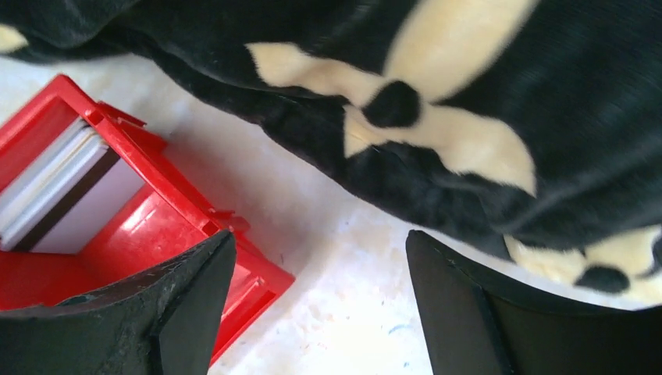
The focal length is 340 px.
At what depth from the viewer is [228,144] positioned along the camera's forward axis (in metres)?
0.262

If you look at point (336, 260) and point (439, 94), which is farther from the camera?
point (336, 260)

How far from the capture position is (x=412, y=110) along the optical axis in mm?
158

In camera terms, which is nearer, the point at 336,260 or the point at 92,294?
the point at 92,294

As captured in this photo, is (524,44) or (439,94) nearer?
(524,44)

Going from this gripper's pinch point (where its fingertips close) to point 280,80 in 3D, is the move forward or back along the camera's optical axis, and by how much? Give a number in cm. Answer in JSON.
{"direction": "forward", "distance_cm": 2.0}

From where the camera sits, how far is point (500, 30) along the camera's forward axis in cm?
11.6

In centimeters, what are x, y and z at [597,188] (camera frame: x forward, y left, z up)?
(16.0, -12.8, 0.1)

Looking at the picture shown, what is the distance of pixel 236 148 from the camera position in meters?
0.262

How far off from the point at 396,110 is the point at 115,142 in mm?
152

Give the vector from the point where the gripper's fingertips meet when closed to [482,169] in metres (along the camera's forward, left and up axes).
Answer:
(0.024, -0.081, 0.031)

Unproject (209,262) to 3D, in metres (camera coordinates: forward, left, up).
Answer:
(0.116, 0.042, -0.025)

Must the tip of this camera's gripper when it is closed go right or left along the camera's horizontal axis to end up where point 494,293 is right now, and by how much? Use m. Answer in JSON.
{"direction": "right", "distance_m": 0.042}

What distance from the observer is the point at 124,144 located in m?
0.183

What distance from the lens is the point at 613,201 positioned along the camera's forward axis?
164 millimetres

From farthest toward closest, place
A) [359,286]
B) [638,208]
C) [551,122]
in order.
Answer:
[359,286], [638,208], [551,122]

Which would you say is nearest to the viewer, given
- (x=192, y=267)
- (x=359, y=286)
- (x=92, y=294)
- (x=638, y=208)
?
(x=92, y=294)

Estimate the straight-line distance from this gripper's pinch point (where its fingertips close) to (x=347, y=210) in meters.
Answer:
0.112

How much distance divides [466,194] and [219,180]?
0.599 ft

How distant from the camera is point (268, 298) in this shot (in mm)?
222

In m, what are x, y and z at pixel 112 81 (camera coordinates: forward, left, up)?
(0.264, 0.173, 0.085)

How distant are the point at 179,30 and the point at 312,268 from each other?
17.8 cm

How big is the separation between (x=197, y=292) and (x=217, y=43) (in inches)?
5.06

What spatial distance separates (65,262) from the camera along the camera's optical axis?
238mm

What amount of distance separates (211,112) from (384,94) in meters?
0.161

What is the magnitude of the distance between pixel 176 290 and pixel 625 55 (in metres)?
0.160

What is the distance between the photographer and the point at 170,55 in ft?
0.753
